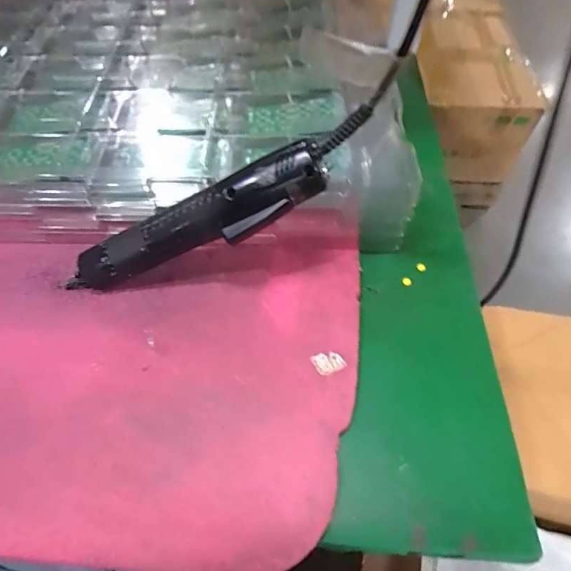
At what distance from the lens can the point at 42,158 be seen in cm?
37.3

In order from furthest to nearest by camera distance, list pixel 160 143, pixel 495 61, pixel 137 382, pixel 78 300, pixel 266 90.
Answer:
pixel 495 61, pixel 266 90, pixel 160 143, pixel 78 300, pixel 137 382

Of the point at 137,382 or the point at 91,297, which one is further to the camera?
the point at 91,297

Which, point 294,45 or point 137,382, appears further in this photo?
point 294,45

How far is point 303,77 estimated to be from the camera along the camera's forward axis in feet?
1.46

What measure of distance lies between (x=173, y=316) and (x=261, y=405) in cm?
9.6

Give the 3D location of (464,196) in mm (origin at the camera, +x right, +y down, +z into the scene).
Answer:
(598, -295, 1483)

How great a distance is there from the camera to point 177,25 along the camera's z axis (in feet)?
1.67

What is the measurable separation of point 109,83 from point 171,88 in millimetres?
60

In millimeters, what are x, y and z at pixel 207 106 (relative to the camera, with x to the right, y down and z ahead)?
(-76, -172, 414)

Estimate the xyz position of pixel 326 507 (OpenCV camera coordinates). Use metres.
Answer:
(0.024, 0.133, 0.253)

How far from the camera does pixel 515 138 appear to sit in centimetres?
122.4

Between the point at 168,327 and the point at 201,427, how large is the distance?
0.258 feet

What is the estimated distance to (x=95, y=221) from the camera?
356 millimetres

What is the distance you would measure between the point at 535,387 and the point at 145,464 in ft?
1.71

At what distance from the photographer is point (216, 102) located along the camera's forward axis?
414 mm

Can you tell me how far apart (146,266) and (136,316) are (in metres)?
0.04

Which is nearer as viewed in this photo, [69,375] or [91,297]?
[69,375]

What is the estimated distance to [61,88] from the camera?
41.4 centimetres

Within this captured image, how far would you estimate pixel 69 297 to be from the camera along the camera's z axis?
33.3cm

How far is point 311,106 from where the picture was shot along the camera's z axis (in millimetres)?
421

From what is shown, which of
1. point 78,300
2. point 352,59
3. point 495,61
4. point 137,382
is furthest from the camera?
point 495,61

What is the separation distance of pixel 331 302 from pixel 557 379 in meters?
0.42
